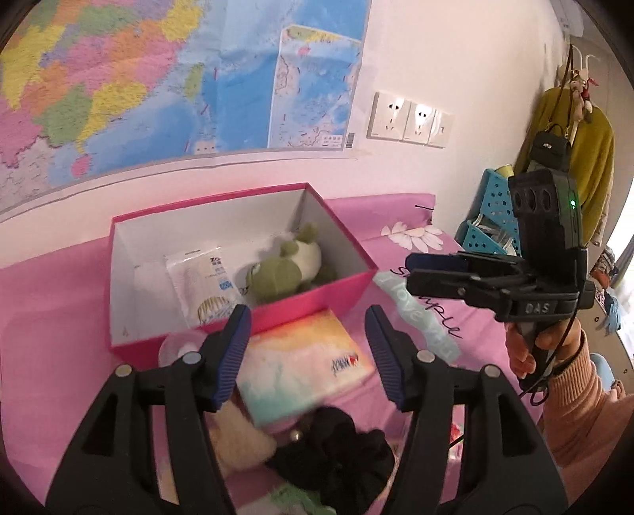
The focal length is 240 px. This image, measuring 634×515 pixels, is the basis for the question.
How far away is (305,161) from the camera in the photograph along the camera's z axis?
0.368 meters

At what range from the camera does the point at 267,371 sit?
190 millimetres

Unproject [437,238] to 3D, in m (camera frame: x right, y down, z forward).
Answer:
(0.295, -0.024, 0.497)

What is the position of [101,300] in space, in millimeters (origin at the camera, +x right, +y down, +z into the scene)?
(-299, 74, 253)

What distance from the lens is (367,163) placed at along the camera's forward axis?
42.3 centimetres

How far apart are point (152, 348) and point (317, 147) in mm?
346

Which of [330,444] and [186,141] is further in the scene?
[186,141]

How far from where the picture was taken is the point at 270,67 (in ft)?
0.808

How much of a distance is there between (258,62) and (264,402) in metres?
0.366

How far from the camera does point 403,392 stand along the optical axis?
2.44 inches

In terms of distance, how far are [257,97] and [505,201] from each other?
80.6 centimetres

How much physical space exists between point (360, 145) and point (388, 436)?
42.9 centimetres

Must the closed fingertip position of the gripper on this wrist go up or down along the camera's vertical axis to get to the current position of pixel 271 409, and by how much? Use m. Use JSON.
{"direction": "down", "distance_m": 0.096}

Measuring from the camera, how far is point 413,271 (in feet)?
0.521

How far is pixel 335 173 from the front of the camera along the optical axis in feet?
1.337

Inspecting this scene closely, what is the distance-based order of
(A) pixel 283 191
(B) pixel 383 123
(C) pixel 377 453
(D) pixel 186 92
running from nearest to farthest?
(C) pixel 377 453, (D) pixel 186 92, (A) pixel 283 191, (B) pixel 383 123

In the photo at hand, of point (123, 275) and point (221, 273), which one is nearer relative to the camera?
point (123, 275)

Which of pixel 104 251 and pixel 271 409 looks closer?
pixel 271 409

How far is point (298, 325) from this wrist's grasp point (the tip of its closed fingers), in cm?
11.3

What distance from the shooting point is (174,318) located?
0.254m

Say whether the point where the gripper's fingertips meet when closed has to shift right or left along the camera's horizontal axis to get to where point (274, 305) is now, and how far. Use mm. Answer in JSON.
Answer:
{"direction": "left", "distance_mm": 28}

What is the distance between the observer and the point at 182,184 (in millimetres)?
300

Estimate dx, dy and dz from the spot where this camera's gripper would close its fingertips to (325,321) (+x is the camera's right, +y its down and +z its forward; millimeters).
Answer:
(19, 39, 114)

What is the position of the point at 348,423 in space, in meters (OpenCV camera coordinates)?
(0.038, 0.159, 0.178)

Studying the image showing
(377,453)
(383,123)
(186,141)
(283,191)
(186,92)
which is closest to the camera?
(377,453)

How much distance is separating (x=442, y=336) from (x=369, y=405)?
0.511 feet

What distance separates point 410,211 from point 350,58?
0.369 meters
